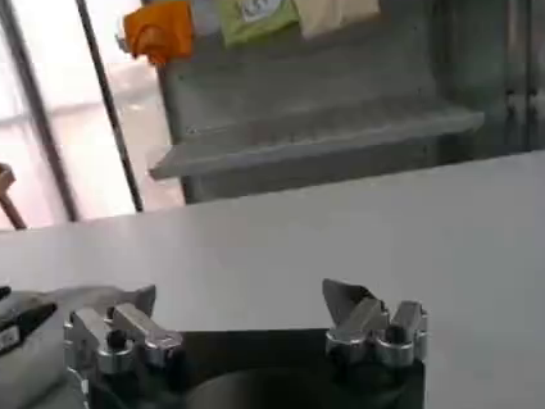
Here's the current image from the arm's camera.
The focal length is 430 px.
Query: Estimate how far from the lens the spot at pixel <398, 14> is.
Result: I'd say 136.5 centimetres.
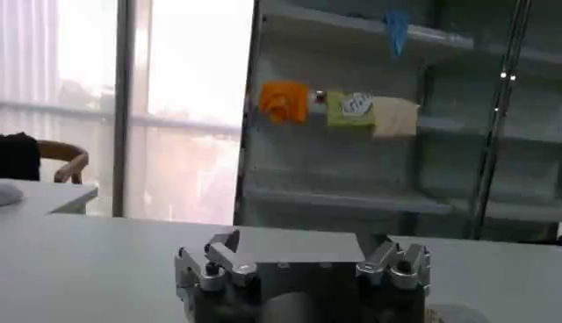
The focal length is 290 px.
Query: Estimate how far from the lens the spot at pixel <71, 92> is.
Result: I'd say 158.8 centimetres.
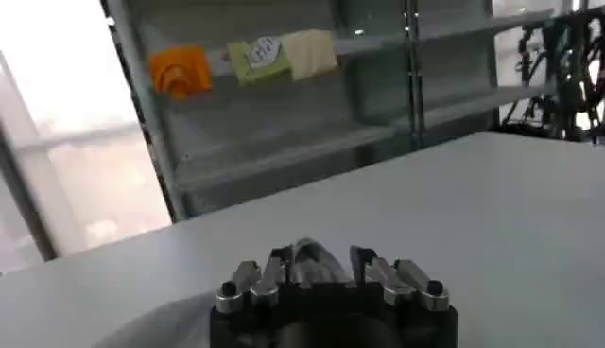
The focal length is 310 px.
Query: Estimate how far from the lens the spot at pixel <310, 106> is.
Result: I'd say 154.8 centimetres.
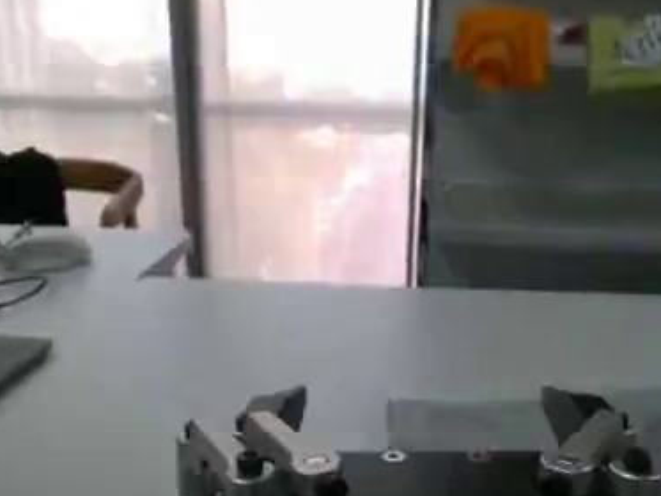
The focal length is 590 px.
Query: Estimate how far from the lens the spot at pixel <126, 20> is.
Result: I'd say 178.6 centimetres.
